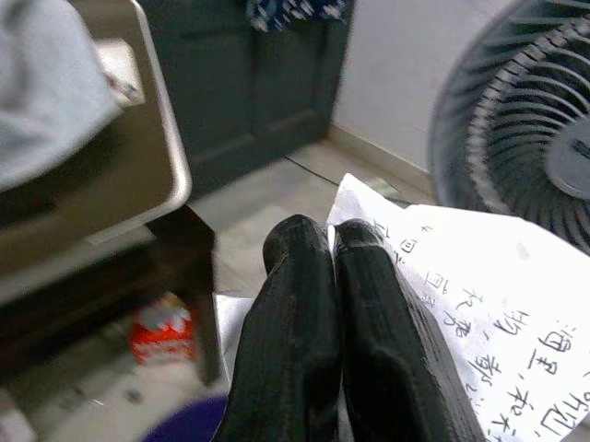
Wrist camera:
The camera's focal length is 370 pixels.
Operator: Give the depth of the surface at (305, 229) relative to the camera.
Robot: Somewhere near 0.086 m.
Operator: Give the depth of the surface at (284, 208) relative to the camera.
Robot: Somewhere near 1.181 m.
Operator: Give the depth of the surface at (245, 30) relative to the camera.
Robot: Somewhere near 0.983 m.
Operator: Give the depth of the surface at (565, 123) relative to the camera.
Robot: Somewhere near 0.276 m.
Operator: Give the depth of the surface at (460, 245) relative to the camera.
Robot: Somewhere near 0.095 m.
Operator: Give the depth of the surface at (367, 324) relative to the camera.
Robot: Somewhere near 0.062 m.
